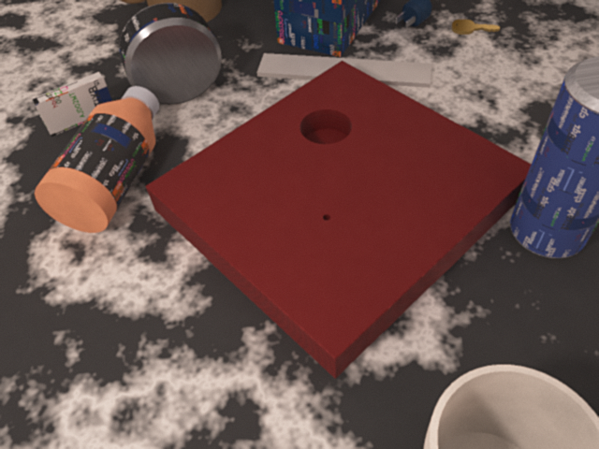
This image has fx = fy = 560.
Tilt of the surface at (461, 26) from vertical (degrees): 88
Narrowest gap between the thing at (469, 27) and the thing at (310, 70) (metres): 0.064
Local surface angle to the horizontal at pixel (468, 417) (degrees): 84
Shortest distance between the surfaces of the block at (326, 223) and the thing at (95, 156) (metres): 0.017
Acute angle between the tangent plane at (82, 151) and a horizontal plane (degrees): 5
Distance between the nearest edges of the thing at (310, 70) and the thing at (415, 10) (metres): 0.051
